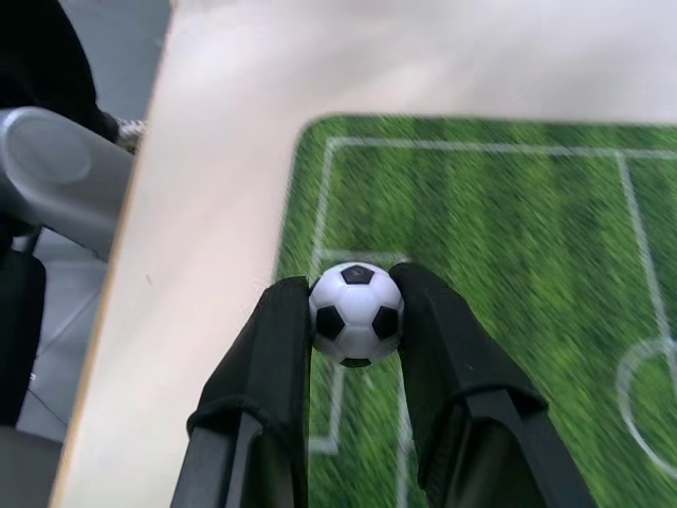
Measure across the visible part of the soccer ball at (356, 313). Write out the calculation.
Actual size ≈ 2.2 cm
Edges: (356, 262), (356, 366)
Size in pixels = 366 - 262 = 104 px
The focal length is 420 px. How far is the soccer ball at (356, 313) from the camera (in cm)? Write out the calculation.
Distance from the camera = focal length * actual size / size in pixels = 420 * 2.2 / 104 = 8.9 cm
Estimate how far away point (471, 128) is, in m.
0.148
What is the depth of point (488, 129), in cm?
14.7
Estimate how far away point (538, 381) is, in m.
0.115
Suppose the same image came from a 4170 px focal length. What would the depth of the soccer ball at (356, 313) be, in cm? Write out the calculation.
Distance from the camera = focal length * actual size / size in pixels = 4170 * 2.2 / 104 = 88.2 cm
